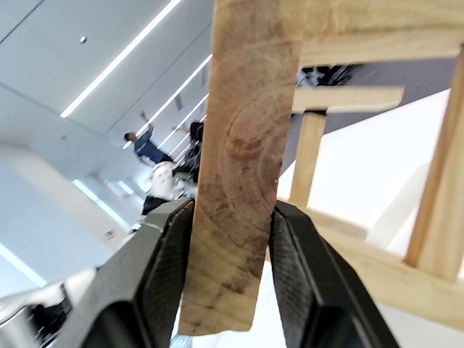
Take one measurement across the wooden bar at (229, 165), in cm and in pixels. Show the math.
Actual size ≈ 3.0 cm
Edges: (201, 162), (279, 171)
Size in the image = √((279 − 201)² + (171 − 162)²) = 79 px
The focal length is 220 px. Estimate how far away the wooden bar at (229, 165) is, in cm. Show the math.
Distance from the camera = focal length × actual size / size in the image = 220 × 3.0 / 79 = 8.4 cm
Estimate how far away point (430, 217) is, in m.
0.12
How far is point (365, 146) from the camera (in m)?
0.50
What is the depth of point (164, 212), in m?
0.08
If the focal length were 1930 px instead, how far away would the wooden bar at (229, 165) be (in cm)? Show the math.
Distance from the camera = focal length × actual size / size in the image = 1930 × 3.0 / 79 = 73.3 cm
